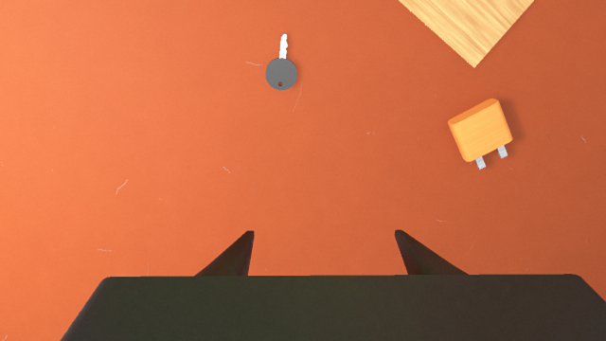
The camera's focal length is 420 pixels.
From the lens, the surface at (523,80) is about 379 mm away.
The depth of the plug located at (481,132) is 379 mm.
Judging by eye, the key located at (281,69) is 362 mm from the camera.
Along the camera's viewing axis, the surface at (450,201) is 423 mm out.
From the lens, the surface at (472,153) is about 387 mm away.
The camera is separated from the surface at (264,133) by 387 mm.
